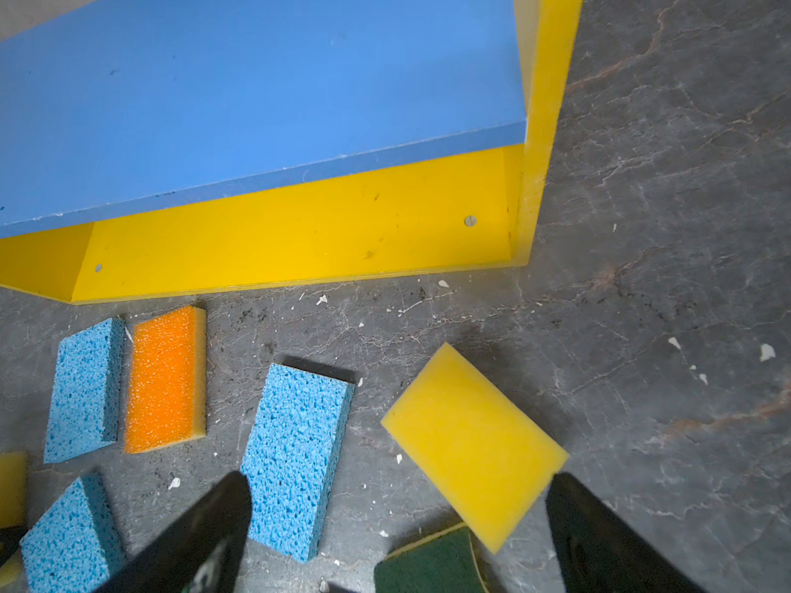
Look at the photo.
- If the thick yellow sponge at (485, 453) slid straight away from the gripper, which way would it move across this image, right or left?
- right
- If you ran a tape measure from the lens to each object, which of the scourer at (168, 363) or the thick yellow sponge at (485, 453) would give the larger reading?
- the scourer
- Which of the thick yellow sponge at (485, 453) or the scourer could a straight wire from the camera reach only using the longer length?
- the scourer
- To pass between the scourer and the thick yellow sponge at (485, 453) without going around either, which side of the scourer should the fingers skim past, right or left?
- right
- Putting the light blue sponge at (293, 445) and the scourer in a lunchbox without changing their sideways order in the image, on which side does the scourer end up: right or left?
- left
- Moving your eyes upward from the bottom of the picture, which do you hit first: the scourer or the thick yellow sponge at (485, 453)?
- the thick yellow sponge
